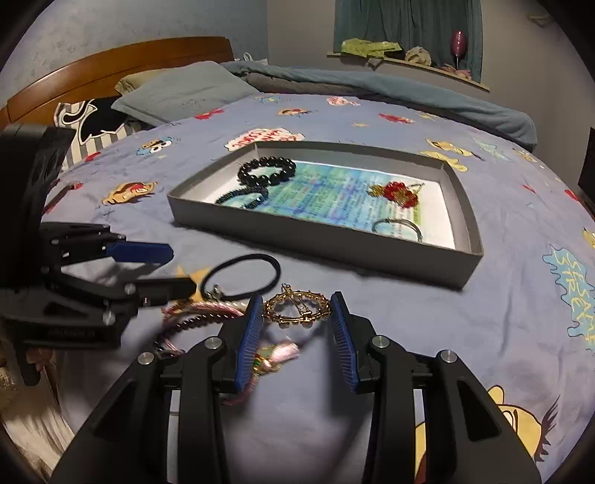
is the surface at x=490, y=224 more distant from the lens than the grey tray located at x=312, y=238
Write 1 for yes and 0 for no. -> 1
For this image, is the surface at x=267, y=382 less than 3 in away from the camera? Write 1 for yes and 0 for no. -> 0
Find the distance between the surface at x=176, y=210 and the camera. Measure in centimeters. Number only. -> 22.0
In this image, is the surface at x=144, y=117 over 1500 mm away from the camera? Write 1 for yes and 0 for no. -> 0
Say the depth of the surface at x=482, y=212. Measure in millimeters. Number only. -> 213
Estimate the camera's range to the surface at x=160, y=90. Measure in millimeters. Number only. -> 685
